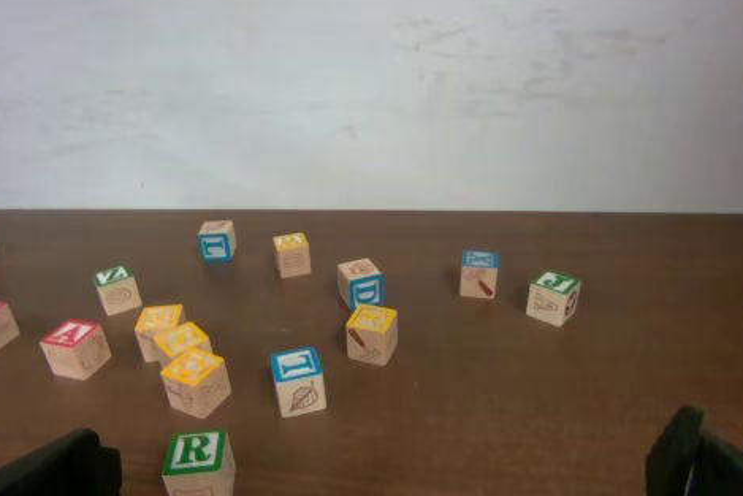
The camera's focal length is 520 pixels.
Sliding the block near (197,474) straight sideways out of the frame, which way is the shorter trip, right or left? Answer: left
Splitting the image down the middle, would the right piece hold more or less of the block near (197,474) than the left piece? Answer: less
